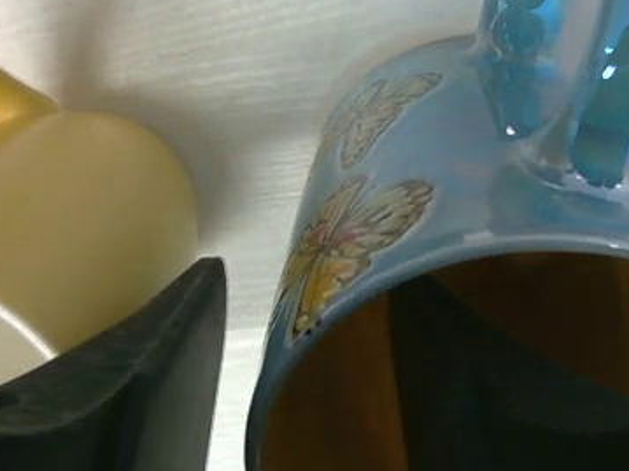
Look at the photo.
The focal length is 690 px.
**Question:** As the camera sees it, are both 'the gripper isn't left of the handle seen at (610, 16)' and 'the handle isn't right of the gripper' true?
a: yes
b: no
**Answer:** b

**Question:** Scrolling through this picture from its lower end, which of the handle or the floral mug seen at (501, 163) do you come across first?
a: the handle
b: the floral mug
**Answer:** b

**Question:** For someone behind the camera facing the same way, is the handle on their right-hand side?
a: no
b: yes
**Answer:** b

**Question:** After applying np.flipud to the image, which would appear lower, the floral mug or the handle?
a: the handle
b: the floral mug
**Answer:** a

